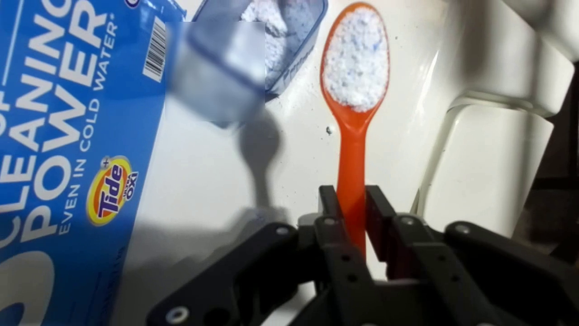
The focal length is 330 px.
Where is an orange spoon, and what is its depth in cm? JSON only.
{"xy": [353, 120], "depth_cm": 15.6}
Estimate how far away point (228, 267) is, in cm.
9.9
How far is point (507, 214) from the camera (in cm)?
31.3
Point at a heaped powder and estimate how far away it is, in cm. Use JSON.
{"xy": [354, 76], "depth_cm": 15.3}
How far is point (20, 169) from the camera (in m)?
0.143
